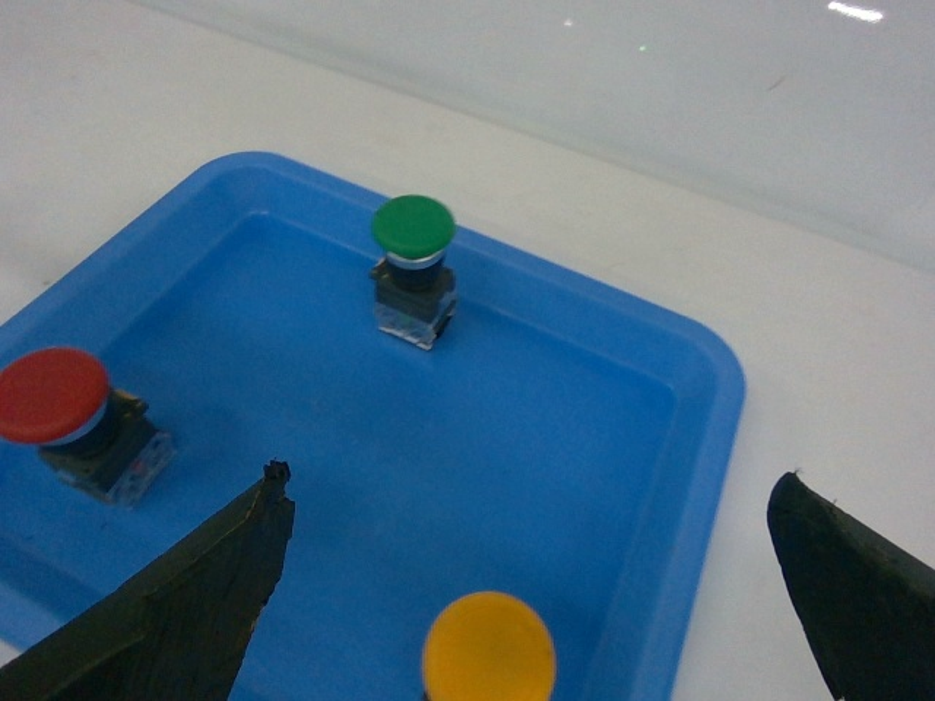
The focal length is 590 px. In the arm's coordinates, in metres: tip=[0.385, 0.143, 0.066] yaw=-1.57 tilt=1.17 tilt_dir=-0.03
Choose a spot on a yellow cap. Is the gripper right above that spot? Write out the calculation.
Yellow cap: at (490, 649)
Where the gripper would land: (491, 620)
Error right in the image ≈ 0.000 m
Error up in the image ≈ -0.008 m
Image right, in the arm's axes = (cos(yaw), sin(yaw)) = (cos(-1.57), sin(-1.57)) = (0.001, -1.000)
Image up, in the arm's axes = (-sin(yaw), cos(yaw)) = (1.000, 0.001)
Move = error right · image right + error up · image up = 0.000 · (0.001, -1.000) + (-0.008) · (1.000, 0.001) = (-0.008, 0.000) m
New position = tip + move = (0.385, 0.143) + (-0.008, 0.000) = (0.377, 0.143) m
Length of the move = √((-0.008)² + 0.000²) = 0.008 m
Lined up (within 0.02 m)? 0.008 < 0.02, so yes
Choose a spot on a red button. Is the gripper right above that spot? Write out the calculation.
Red button: at (51, 396)
Where the gripper would land: (491, 620)
Error right in the image ≈ -0.155 m
Error up in the image ≈ 0.068 m
Image right, in the arm's axes = (cos(yaw), sin(yaw)) = (cos(-1.57), sin(-1.57)) = (0.001, -1.000)
Image up, in the arm's axes = (-sin(yaw), cos(yaw)) = (1.000, 0.001)
Move = error right · image right + error up · image up = -0.155 · (0.001, -1.000) + 0.068 · (1.000, 0.001) = (0.068, 0.155) m
New position = tip + move = (0.385, 0.143) + (0.068, 0.155) = (0.453, 0.298) m
Length of the move = √(0.068² + 0.155²) = 0.169 m
Lined up (within 0.02 m)? 0.169 ≥ 0.02, so no
